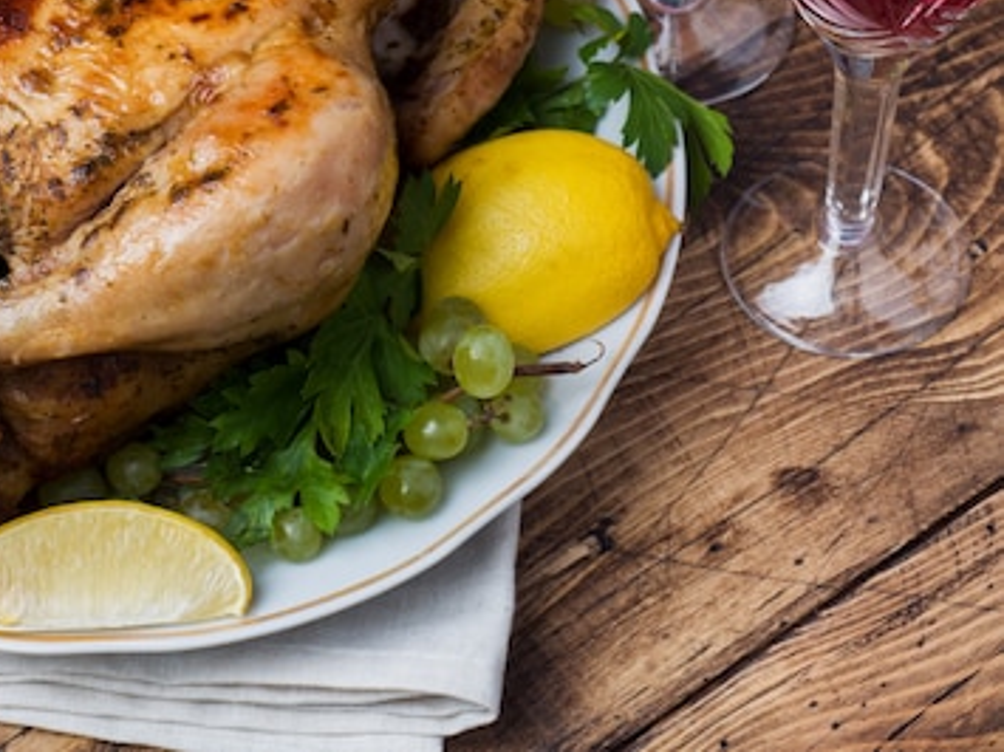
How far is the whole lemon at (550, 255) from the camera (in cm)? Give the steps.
Edges: (430, 246), (670, 244)
Actual size ≈ 6.8 cm
Size in the image = √((670 − 430)² + (246 − 244)²) = 240 px
Focal length ≈ 3920 px
Depth = focal length × actual size ÷ size in the image = 3920 × 6.8 ÷ 240 = 111.1 cm
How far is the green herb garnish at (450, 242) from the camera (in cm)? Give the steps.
Edges: (642, 17), (166, 508)
Actual size ≈ 19.2 cm
Size in the image = √((642 − 166)² + (508 − 17)²) = 684 px
Depth = focal length × actual size ÷ size in the image = 3920 × 19.2 ÷ 684 = 110.0 cm
